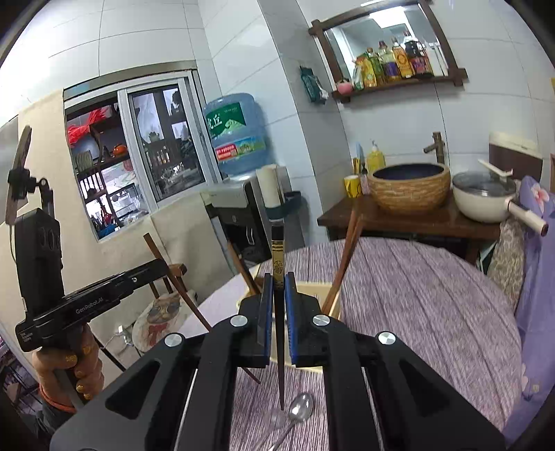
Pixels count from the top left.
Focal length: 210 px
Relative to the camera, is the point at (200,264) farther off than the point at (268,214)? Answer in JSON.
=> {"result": true}
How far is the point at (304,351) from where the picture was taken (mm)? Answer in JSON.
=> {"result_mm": 66}
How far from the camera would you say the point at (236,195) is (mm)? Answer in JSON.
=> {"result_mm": 911}
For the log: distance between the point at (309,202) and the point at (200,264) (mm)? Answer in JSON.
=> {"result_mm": 658}
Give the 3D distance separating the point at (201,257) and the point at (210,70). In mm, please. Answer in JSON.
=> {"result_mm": 1126}
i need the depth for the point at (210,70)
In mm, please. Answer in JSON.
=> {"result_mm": 1009}
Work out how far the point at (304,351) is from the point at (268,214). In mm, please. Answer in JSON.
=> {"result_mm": 861}
